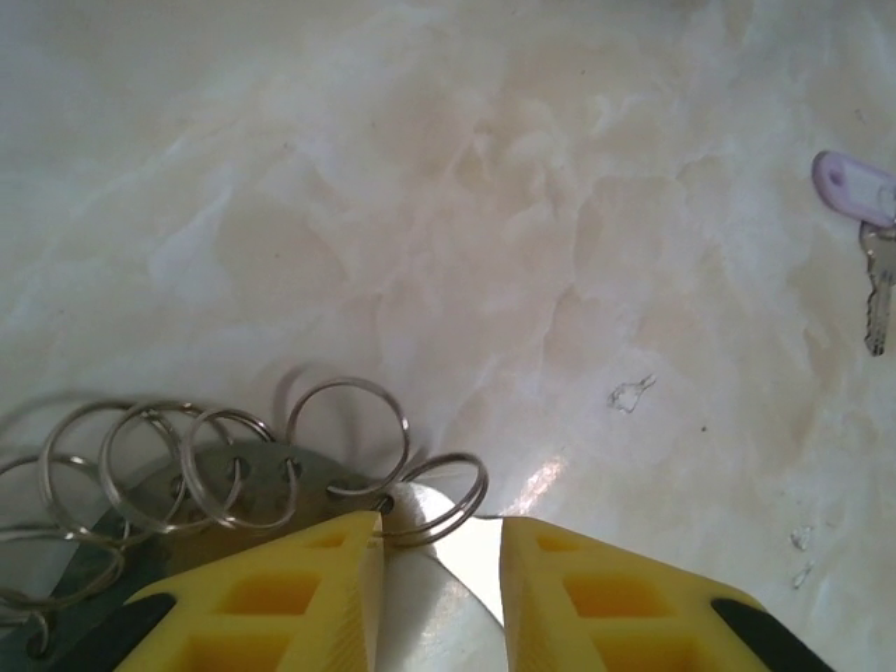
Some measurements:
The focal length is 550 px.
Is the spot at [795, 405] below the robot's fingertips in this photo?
No.
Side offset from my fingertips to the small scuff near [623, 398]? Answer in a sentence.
The arm's lateral step to align the jaws with the small scuff near [623, 398] is 1.8 in to the right.
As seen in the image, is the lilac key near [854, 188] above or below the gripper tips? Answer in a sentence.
In the image, the lilac key near [854, 188] is above the gripper tips.
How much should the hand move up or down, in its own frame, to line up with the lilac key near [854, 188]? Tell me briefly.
Move the gripper 1.4 in up.
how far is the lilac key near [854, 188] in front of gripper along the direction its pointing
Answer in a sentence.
Counting only the direction the gripper points, the lilac key near [854, 188] is ahead of the jaw tips by 4.9 in.
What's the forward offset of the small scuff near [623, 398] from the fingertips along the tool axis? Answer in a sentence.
Along where the gripper points, the separation between its tips and the small scuff near [623, 398] is 1.9 in.
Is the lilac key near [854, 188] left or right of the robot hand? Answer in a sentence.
Relative to my fingers, the lilac key near [854, 188] is on my right.
